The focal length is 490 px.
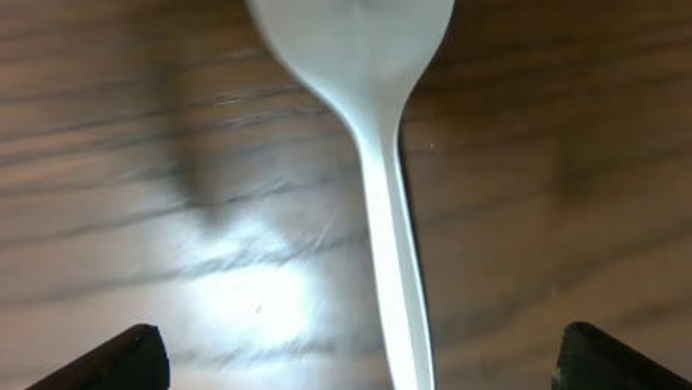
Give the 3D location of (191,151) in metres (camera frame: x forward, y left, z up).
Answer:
(0.108, 0.034, 0.010)

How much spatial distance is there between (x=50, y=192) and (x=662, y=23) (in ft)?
0.45

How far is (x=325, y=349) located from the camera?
0.436 feet

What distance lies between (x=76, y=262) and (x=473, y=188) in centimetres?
9.7

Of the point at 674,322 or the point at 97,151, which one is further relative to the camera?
the point at 674,322

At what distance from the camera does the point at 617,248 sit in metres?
0.12

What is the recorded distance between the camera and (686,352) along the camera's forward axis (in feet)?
0.45

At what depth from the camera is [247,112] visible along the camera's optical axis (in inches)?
4.14

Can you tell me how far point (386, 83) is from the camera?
0.10 metres

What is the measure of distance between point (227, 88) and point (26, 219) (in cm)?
5.8

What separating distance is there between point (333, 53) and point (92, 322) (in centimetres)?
9.2

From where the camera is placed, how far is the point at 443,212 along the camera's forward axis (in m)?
0.12

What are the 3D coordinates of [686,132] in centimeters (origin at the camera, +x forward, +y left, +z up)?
(11.0, -7.8, 1.4)

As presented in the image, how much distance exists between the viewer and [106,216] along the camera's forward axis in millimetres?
114

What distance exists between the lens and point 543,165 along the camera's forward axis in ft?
0.37

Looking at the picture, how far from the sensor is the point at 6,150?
107 mm

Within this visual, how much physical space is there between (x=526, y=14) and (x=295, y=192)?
6.2 cm

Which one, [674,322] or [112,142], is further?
[674,322]

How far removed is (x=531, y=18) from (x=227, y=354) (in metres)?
0.11

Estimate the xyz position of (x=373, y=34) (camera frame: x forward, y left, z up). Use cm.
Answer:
(9.8, -0.6, 3.3)

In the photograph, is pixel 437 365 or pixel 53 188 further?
pixel 437 365
